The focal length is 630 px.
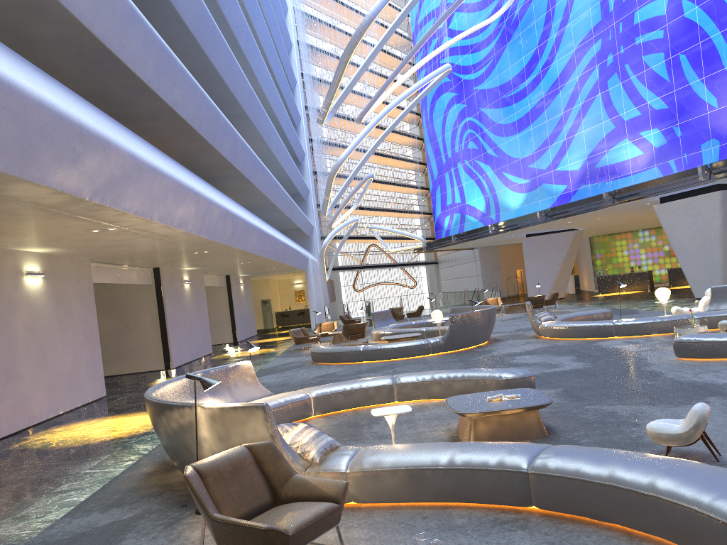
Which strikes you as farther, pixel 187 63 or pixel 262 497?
pixel 187 63

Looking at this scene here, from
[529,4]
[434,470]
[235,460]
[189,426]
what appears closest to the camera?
[235,460]

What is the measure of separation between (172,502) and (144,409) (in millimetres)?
6885

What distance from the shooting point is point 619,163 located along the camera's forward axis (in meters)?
27.4

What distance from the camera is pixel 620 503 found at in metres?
4.26

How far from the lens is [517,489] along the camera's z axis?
4.85m

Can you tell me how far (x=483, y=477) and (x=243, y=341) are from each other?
91.5ft

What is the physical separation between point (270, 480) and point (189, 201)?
8499mm

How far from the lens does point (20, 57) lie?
715 cm

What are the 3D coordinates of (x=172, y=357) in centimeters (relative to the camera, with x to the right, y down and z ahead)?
(-639, 212, 2103)

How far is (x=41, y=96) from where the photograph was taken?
6600 mm

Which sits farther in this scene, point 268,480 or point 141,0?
point 141,0

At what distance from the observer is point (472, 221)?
40.9 meters

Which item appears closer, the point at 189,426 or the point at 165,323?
the point at 189,426

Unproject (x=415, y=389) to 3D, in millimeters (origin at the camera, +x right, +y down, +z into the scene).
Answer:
(820, 1509, 9891)

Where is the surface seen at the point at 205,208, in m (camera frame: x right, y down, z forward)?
(-3.38, -1.83, 13.46)

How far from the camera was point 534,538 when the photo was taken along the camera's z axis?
4.38 meters

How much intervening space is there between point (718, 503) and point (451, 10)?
2543cm

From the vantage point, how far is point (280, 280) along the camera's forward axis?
48.6 meters

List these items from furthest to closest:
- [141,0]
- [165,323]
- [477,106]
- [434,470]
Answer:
[477,106] > [165,323] > [141,0] > [434,470]

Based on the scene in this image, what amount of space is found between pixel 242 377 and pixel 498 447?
17.2 ft

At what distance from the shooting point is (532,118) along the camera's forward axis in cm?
3319

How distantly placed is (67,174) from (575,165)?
2697 cm
